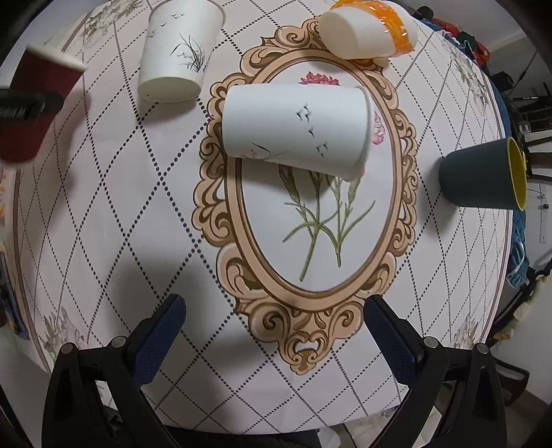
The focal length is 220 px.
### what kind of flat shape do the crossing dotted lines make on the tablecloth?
diamonds

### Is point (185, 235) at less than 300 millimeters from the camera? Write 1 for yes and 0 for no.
1

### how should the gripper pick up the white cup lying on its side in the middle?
close the fingers gently around its sides so it doesn't get crushed or roll away.

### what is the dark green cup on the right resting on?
it's resting on the patterned tablecloth.

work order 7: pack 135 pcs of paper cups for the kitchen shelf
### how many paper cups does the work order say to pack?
it says to pack 135 pcs.

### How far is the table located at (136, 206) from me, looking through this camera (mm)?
From where the picture was taken, the table located at (136, 206) is about 160 millimeters away.

